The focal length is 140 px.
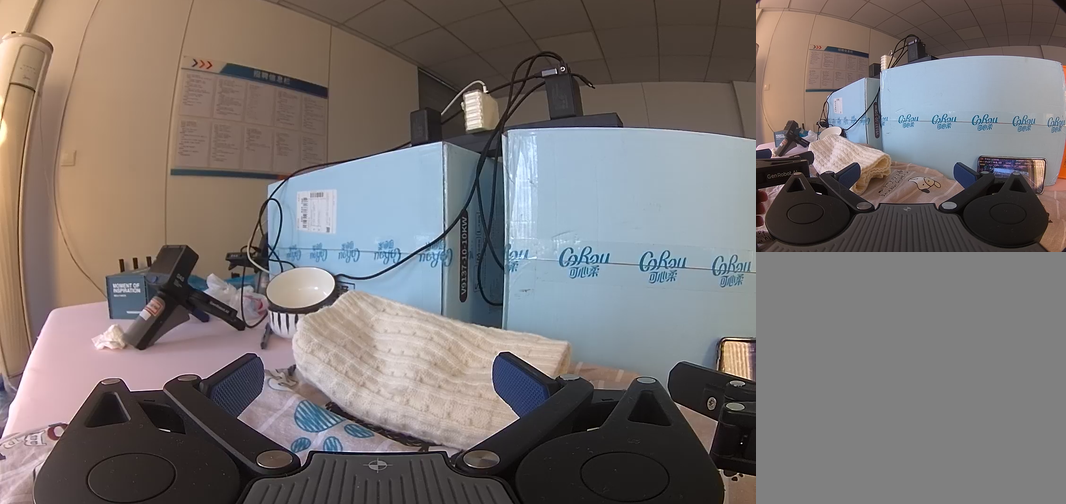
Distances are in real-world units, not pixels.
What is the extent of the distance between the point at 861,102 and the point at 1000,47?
13.434 feet

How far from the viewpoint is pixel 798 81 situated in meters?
1.57

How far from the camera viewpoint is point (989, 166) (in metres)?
0.25

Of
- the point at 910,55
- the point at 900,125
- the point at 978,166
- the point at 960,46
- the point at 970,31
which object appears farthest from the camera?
the point at 960,46

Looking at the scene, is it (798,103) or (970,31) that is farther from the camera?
(970,31)

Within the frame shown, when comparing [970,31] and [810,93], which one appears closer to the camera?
[810,93]

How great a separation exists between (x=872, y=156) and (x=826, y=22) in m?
2.69

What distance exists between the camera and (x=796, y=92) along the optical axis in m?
1.58

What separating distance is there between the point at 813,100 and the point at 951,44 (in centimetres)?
345.7

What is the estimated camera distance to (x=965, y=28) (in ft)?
7.67

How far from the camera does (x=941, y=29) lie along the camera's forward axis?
2.52m

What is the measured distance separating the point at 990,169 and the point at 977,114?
4.44 inches

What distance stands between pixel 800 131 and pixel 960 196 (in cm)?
104.8

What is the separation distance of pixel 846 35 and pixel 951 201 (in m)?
2.85

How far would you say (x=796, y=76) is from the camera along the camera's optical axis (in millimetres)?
1545

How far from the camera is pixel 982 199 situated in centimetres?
5.6

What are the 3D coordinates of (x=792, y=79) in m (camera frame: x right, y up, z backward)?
(-1.625, 0.716, -1.496)

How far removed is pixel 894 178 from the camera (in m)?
0.30

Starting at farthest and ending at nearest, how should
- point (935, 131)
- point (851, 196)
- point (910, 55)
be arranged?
1. point (910, 55)
2. point (935, 131)
3. point (851, 196)

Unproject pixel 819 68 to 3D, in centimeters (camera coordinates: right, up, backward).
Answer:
(-134.1, 93.8, -180.5)

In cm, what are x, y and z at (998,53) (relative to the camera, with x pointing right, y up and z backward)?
(245.1, 199.3, -285.1)

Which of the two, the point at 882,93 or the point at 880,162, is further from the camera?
the point at 882,93

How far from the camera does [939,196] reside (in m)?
0.23
